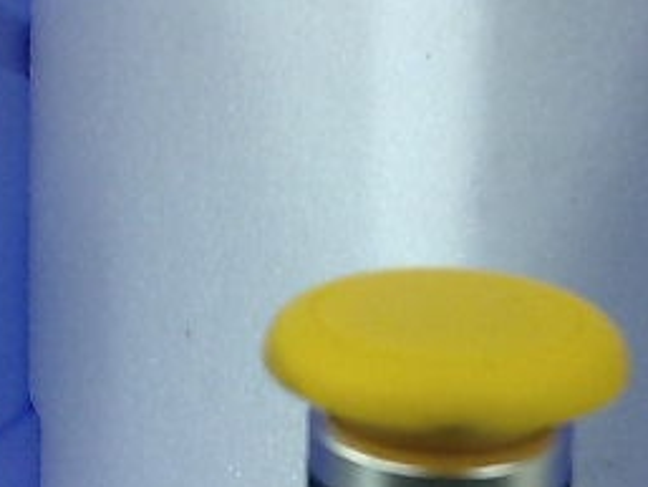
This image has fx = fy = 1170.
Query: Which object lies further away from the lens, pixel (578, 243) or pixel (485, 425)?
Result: Pixel (578, 243).
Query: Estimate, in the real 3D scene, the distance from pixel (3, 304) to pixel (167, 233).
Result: 1.5 inches.
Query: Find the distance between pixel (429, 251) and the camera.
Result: 10.0 inches.
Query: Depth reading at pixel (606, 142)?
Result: 10.0 inches.
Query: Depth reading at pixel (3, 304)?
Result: 9.3 inches.
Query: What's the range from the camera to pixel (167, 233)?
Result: 10.0 inches.
